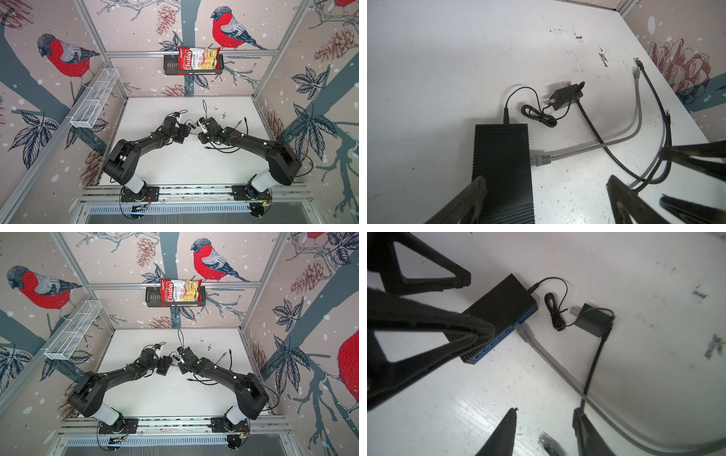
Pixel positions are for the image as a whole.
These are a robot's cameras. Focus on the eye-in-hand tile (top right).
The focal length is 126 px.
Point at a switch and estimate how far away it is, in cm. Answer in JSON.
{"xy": [503, 164], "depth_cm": 14.8}
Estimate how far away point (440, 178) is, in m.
0.143
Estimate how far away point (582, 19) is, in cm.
41.0
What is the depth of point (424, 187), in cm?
13.5
